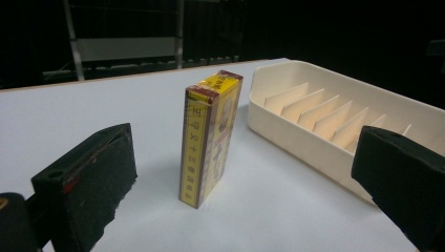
(1) how long is the yellow box at (210, 136) actually, not in the image
(Unit: centimetres) No need to be exact. Reply in plain English.
Solution: Somewhere around 13 centimetres.
(2) Let me know the depth of the yellow box at (210, 136). (Unit: centimetres) No need to be exact. Reply in plain English.
Solution: Close to 18 centimetres.
